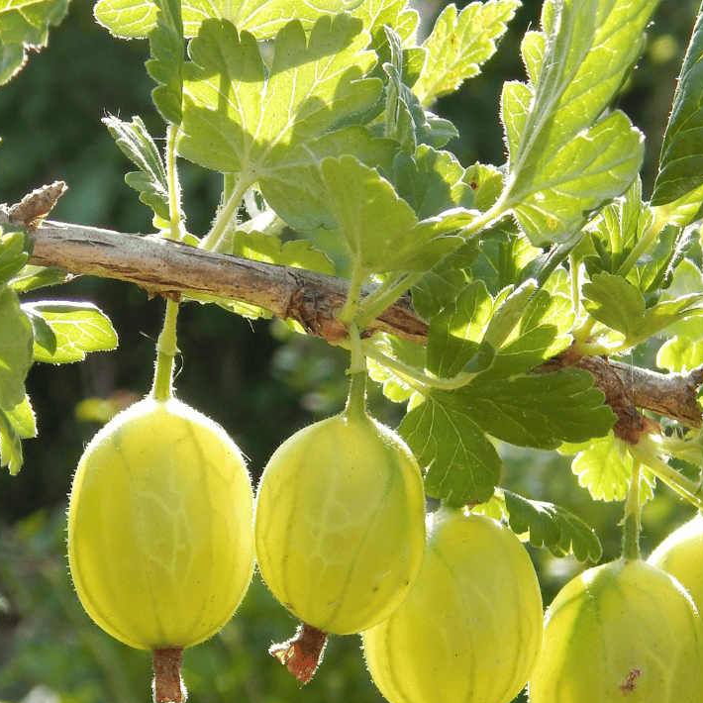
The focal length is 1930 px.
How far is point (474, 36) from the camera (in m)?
0.199
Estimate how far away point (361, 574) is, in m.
0.171
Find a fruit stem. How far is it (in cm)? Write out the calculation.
Location: (633, 516)
Edges: (630, 559), (635, 457)
Size in the image = √((635 − 630)² + (559 − 457)²) = 102 px
Physical size ≈ 1.0 cm
Depth = focal length × physical size / size in the image = 1930 × 1.0 / 102 = 18.9 cm
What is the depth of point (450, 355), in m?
0.175
